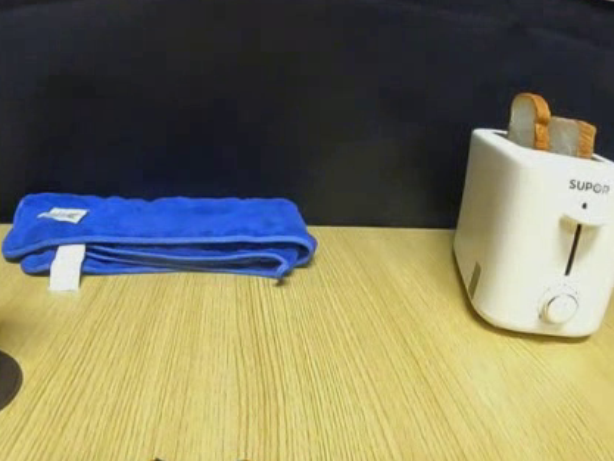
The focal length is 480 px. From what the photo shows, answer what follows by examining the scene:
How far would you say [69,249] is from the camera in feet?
1.546

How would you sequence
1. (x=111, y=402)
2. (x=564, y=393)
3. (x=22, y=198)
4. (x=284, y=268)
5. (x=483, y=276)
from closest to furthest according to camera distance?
(x=111, y=402), (x=564, y=393), (x=483, y=276), (x=284, y=268), (x=22, y=198)

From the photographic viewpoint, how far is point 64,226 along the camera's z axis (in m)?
0.500

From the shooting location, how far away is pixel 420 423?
0.273 metres

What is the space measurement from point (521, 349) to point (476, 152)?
9.38 inches

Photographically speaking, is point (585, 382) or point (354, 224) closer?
point (585, 382)

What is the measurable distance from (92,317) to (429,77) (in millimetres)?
484

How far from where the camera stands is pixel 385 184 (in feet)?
2.034

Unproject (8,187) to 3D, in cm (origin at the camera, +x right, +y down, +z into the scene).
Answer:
(-40.9, -7.6, 55.9)

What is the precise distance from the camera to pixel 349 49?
1.717 feet

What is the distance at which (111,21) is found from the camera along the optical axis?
0.474m

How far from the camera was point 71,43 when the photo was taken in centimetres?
47.9

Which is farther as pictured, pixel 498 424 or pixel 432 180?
pixel 432 180

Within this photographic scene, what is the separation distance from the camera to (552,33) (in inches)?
19.99

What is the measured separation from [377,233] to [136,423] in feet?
1.572

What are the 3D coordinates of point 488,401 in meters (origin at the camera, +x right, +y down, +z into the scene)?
(0.134, 0.129, 0.297)

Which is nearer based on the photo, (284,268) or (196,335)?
(196,335)

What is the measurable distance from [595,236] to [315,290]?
27.5 cm

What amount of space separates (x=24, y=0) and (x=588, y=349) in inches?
29.11

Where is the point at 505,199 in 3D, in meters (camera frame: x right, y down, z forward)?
(0.172, -0.032, 0.379)

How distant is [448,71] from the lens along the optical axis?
1.767ft

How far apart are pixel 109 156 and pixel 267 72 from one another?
0.232 metres

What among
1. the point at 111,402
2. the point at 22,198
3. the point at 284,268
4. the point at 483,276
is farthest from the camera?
the point at 22,198
